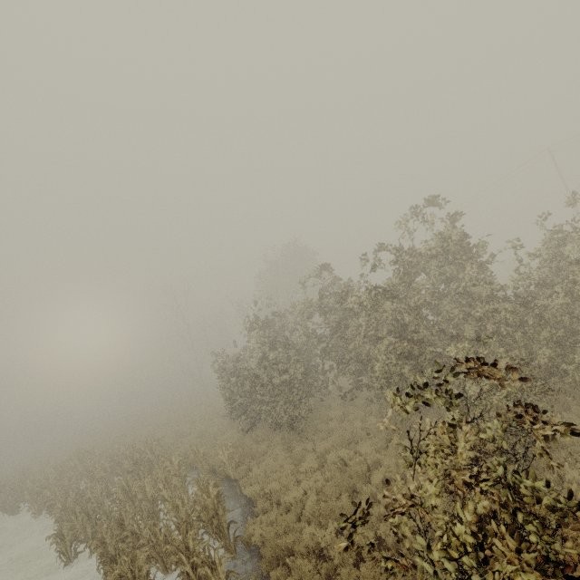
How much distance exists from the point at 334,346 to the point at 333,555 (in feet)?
29.5

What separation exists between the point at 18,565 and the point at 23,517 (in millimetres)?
7512

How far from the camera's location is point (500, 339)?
897 centimetres

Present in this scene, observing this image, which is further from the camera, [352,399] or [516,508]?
[352,399]

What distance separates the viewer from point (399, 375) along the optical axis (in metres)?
10.2

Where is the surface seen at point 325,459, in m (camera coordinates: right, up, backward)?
(1.33, -6.27, -10.77)

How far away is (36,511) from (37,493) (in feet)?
3.04

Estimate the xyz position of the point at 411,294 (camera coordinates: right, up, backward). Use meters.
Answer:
(4.20, -0.17, -9.98)

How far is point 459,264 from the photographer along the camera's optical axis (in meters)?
9.98

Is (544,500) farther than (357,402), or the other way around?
(357,402)

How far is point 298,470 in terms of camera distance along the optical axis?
35.4ft

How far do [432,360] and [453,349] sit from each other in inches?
119

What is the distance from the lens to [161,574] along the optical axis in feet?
28.6

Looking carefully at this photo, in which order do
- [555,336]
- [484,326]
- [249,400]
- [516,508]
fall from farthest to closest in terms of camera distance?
[249,400] → [484,326] → [555,336] → [516,508]

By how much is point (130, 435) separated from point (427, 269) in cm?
2868

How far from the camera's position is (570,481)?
6.09 metres

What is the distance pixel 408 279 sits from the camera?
10711 mm

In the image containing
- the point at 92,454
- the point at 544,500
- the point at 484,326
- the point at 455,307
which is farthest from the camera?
the point at 92,454

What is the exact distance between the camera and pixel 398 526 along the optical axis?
3.11 m

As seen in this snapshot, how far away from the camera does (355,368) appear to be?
13570 millimetres

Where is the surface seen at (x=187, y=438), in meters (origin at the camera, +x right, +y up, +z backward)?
(-7.02, -10.11, -19.78)

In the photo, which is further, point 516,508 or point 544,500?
point 516,508
